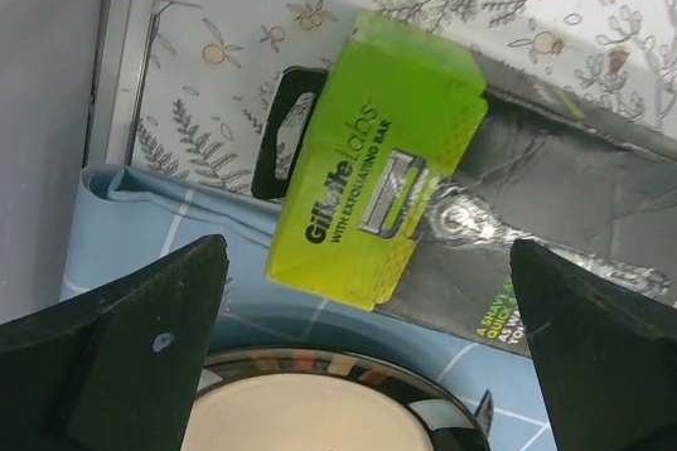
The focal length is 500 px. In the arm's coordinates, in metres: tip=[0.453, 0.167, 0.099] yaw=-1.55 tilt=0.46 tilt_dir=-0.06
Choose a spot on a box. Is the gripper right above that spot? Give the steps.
Box: at (489, 158)
Going straight down, the gripper lands at: (365, 207)
Offset right in the picture ~ 0.041 m
Offset up in the picture ~ 0.018 m
Picture right, in the arm's axes = (cos(yaw), sin(yaw)) = (cos(-1.55), sin(-1.55)) = (0.021, -1.000)
Picture up, in the arm's axes = (-sin(yaw), cos(yaw)) = (1.000, 0.021)
Move = offset right * picture right + offset up * picture up = 0.041 * (0.021, -1.000) + 0.018 * (1.000, 0.021) = (0.019, -0.041) m
Target = tip + move = (0.453, 0.167) + (0.019, -0.041) = (0.472, 0.126) m
Length of the move = sqrt(0.019**2 + (-0.041)**2) = 0.045 m
Lined up (within 0.02 m)? 0.045 >= 0.02, so no
